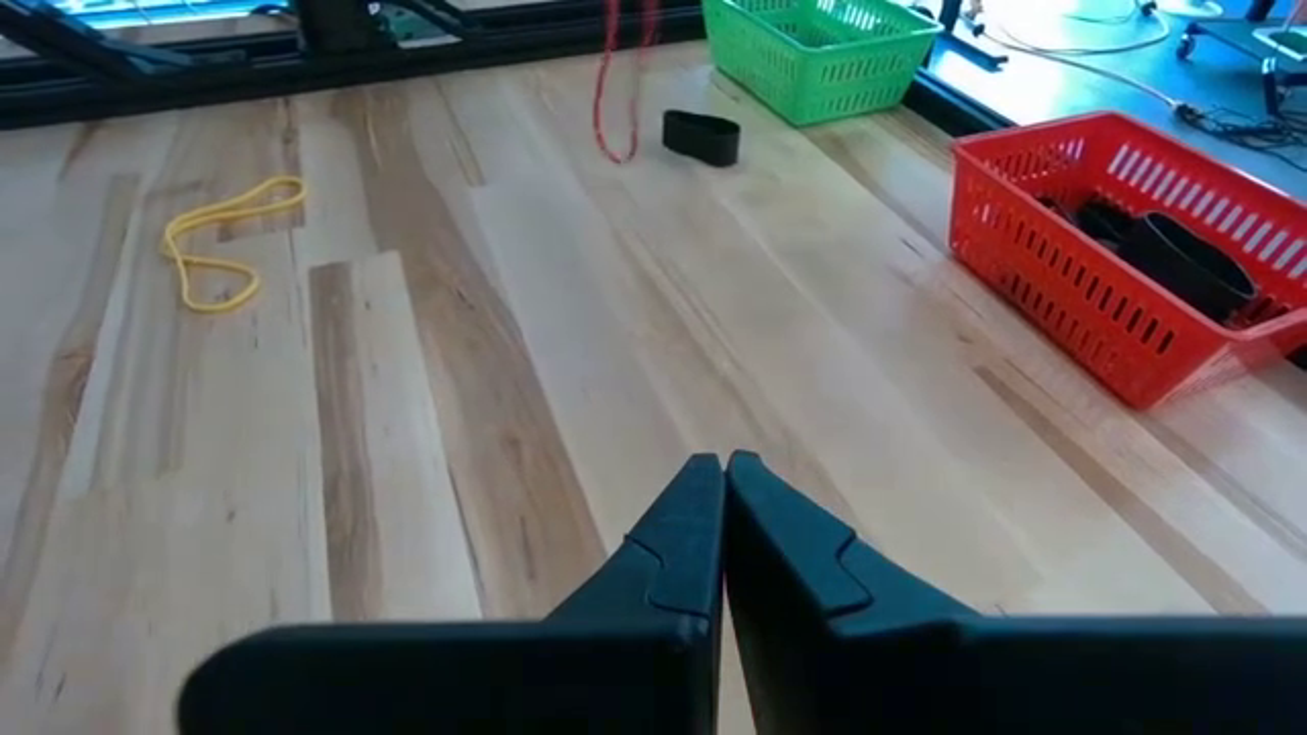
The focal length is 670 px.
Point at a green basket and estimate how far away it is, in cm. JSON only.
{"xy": [824, 54], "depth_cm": 40.5}
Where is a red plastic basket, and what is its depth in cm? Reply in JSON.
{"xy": [1158, 354], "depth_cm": 25.3}
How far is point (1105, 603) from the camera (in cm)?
21.6
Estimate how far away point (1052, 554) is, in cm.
22.9
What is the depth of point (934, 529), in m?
0.235
